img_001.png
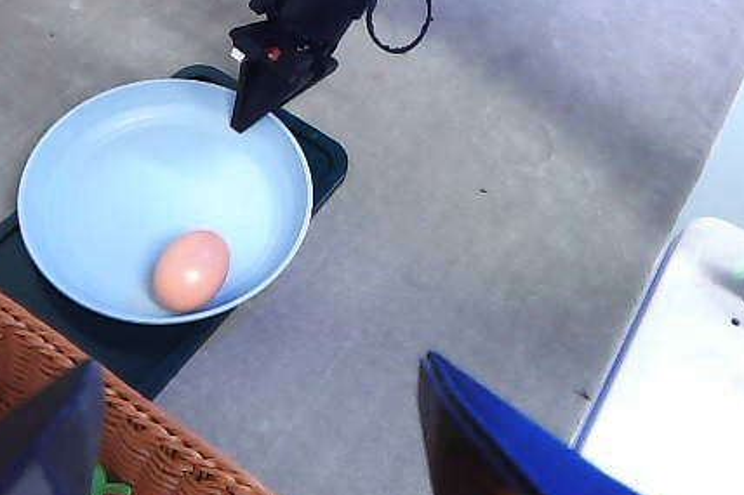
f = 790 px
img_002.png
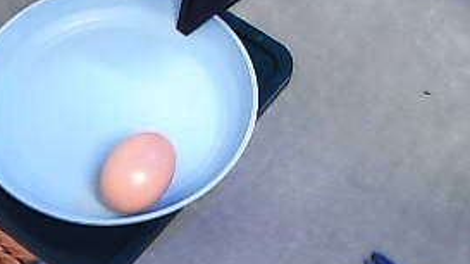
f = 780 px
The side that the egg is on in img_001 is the left.
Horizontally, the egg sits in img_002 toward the left.
